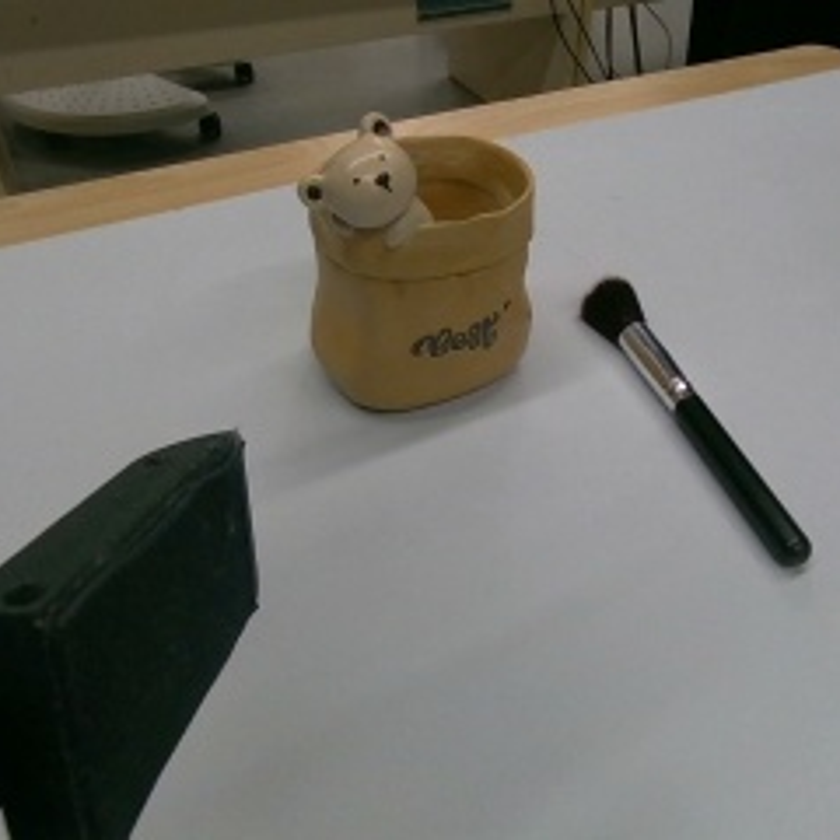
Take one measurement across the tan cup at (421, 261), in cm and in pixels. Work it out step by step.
Real size ≈ 10.0 cm
Edge pixels: (421, 138), (421, 404)
Size in the image = 404 − 138 = 266 px
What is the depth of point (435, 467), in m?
0.270
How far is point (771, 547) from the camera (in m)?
0.244
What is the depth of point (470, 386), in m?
0.288
